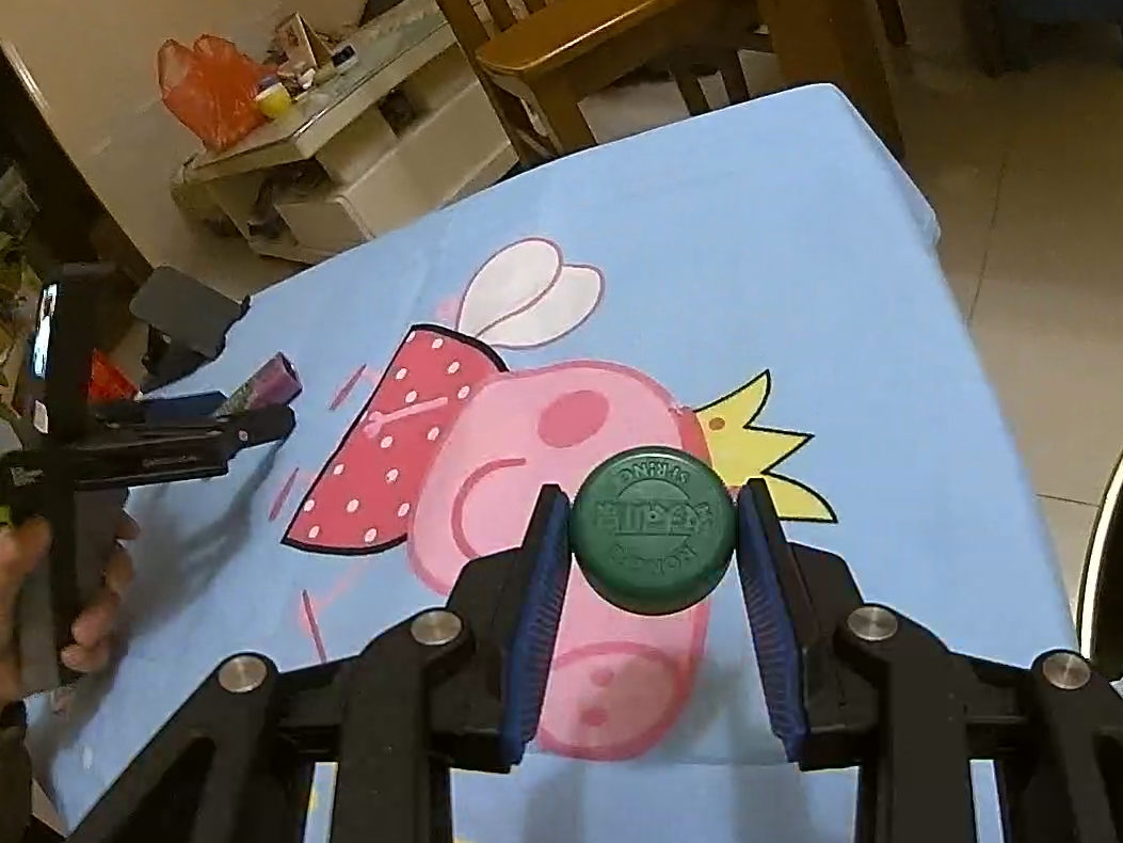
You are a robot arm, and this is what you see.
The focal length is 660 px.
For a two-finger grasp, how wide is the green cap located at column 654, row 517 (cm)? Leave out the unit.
2.7
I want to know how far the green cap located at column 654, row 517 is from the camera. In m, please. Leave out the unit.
0.105
